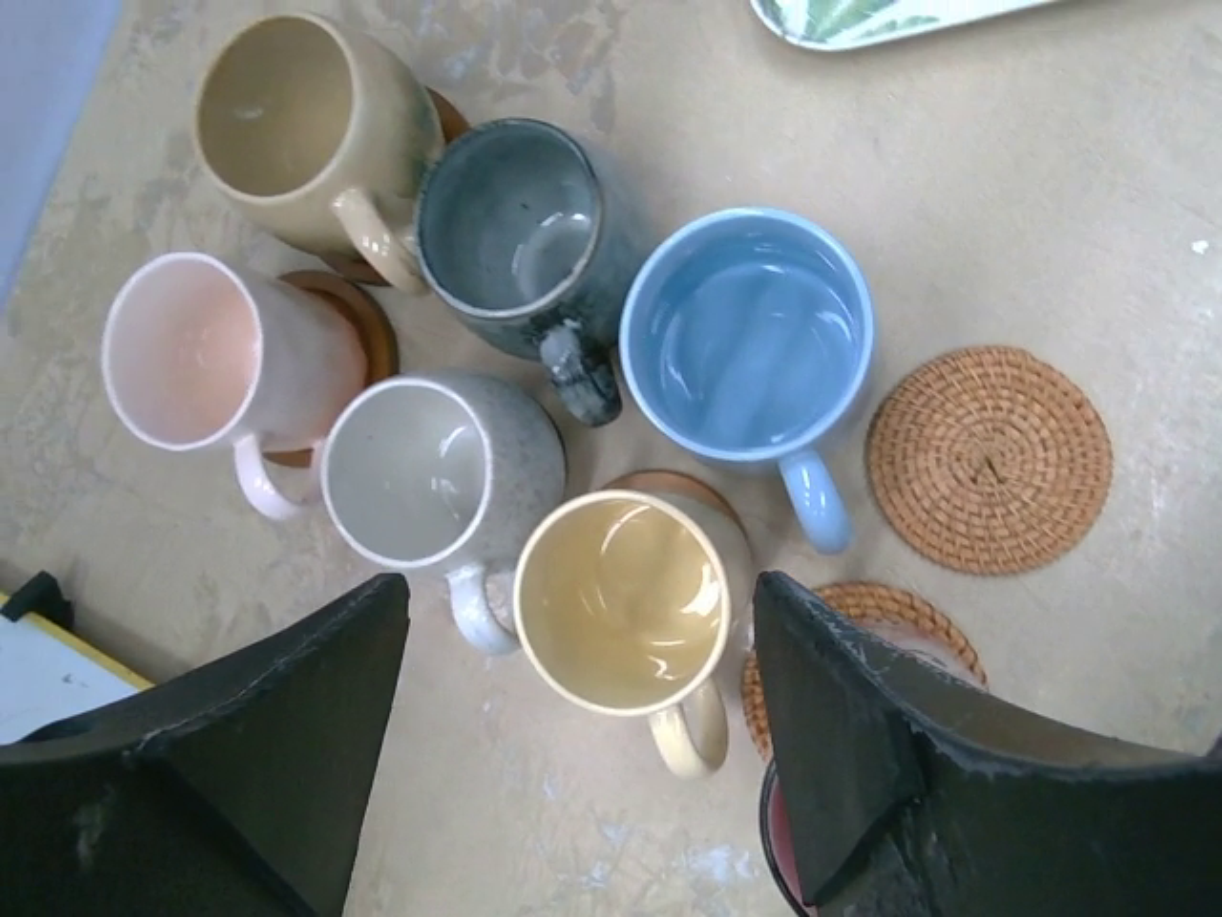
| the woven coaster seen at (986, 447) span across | 10.0 cm |
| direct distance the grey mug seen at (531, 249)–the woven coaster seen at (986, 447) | 23.1 cm |
